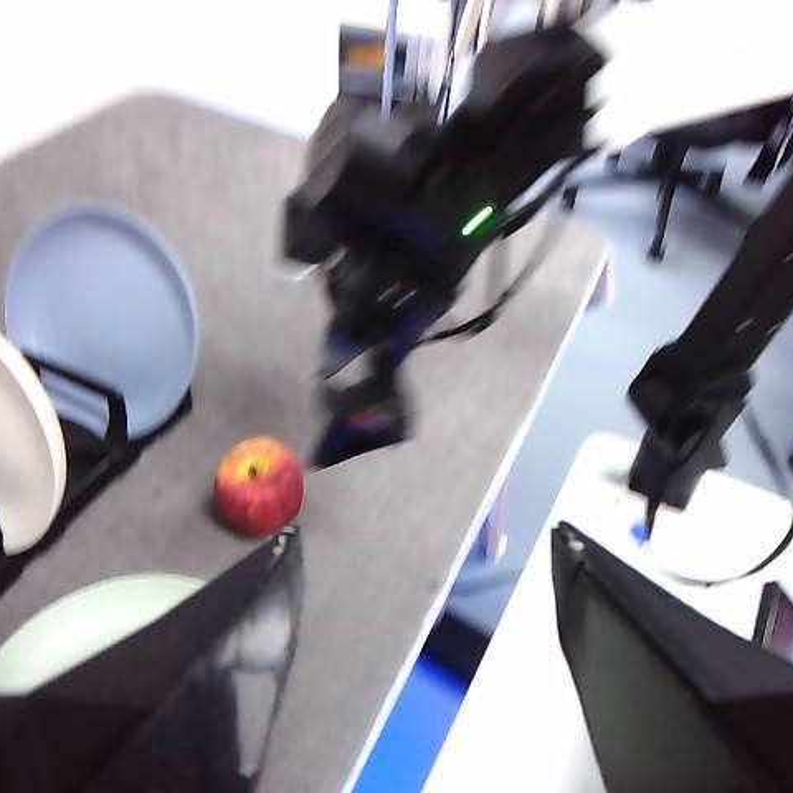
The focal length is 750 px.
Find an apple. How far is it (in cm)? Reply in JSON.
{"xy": [260, 471], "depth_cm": 60.0}
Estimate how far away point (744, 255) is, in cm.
51.5
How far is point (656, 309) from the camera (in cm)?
231.3
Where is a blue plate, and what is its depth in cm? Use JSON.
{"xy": [98, 289], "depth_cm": 66.2}
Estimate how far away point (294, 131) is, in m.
1.119
